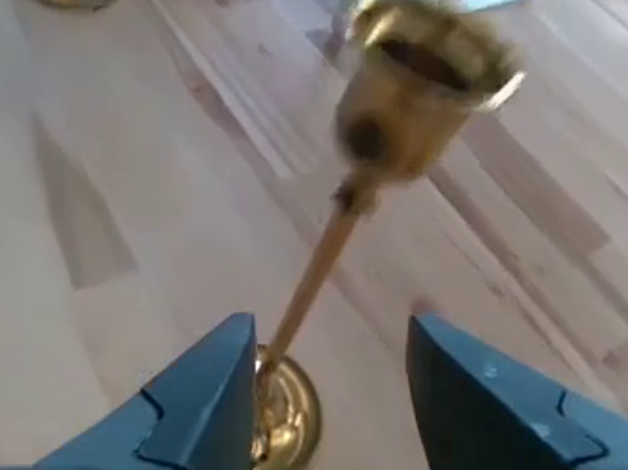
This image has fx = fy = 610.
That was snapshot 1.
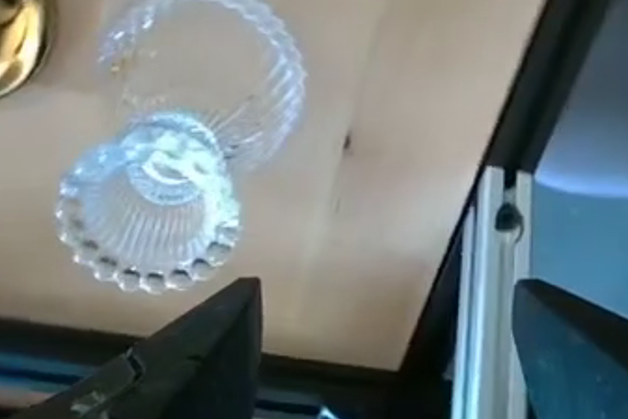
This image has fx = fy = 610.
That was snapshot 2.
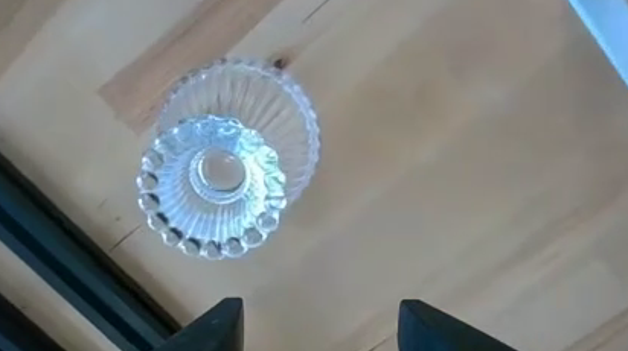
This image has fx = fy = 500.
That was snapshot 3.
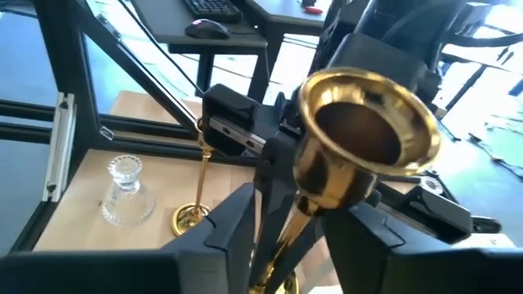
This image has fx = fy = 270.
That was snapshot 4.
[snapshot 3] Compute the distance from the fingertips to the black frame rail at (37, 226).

Roughly 6.2 inches.

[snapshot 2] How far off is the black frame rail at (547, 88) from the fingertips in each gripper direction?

Right 2.6 inches, up 0.9 inches and forward 4.8 inches.

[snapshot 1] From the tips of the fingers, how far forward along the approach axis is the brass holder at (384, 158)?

Roughly 0.7 inches.

